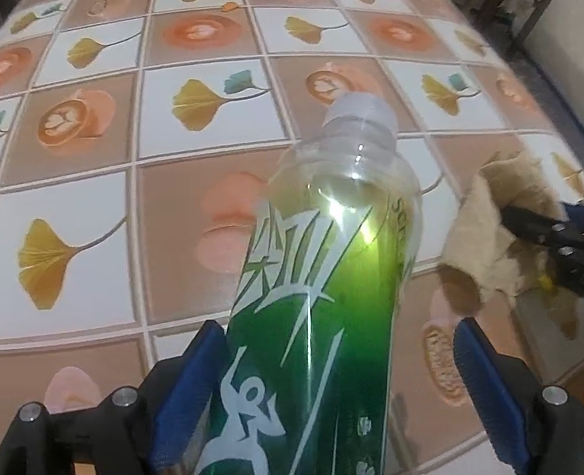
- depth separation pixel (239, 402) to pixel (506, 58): 119.1cm
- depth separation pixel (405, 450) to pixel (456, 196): 7.7cm
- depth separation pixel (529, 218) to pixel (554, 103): 101.5cm
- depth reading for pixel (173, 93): 22.6cm
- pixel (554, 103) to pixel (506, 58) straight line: 30.6cm
